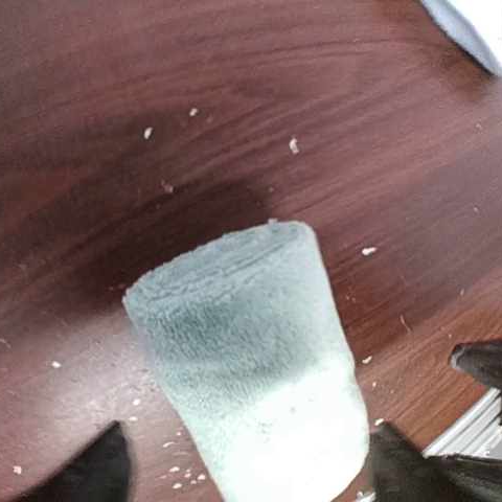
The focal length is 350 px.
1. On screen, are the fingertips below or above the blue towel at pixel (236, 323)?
below
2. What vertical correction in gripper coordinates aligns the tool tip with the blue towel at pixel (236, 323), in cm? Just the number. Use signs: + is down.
-2.6
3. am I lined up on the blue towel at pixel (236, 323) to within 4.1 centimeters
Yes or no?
yes
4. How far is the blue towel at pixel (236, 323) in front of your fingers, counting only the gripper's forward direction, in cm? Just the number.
2.6
